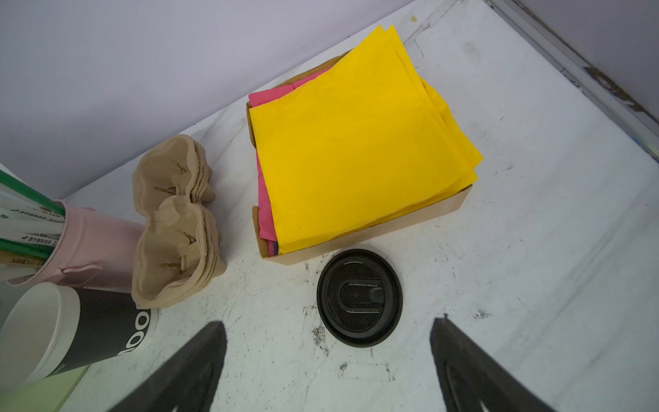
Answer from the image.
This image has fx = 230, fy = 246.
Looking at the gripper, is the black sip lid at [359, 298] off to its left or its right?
right
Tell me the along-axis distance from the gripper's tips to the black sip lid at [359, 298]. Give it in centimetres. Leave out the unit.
10.4
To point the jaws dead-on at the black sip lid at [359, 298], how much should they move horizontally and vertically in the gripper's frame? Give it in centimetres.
right by 3.6 and down by 10.0
